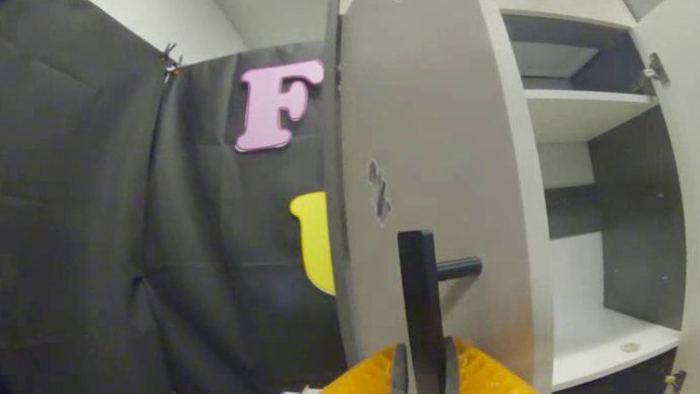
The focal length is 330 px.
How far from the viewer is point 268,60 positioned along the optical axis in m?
1.011

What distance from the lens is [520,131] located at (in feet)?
0.345

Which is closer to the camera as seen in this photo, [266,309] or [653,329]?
[653,329]

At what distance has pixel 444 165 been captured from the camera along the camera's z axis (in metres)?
0.151

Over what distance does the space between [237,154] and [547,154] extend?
2.798ft

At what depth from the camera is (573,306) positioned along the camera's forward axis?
0.555 meters

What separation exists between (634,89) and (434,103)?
50.1 centimetres

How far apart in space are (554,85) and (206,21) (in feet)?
7.280

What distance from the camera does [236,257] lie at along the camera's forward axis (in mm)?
899

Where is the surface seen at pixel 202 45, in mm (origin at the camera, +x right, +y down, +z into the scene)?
(-1053, -1112, 1784)

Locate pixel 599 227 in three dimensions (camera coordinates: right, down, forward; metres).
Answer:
(0.543, 0.080, 0.551)

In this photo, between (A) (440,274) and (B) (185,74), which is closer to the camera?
(A) (440,274)

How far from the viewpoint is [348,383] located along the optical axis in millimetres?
96

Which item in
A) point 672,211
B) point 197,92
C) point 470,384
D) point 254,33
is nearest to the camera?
point 470,384

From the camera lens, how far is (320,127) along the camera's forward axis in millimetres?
951

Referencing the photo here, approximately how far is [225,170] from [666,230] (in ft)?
3.593

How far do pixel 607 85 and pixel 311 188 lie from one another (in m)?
0.799

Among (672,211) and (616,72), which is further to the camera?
(616,72)

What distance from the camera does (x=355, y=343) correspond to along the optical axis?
0.328m

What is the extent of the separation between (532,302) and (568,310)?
2.196 ft

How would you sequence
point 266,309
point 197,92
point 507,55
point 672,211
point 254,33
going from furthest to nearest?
point 254,33 > point 197,92 > point 266,309 > point 672,211 > point 507,55

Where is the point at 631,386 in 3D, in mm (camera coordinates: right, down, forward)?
(541, 462, 352)

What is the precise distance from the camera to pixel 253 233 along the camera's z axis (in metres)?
0.910
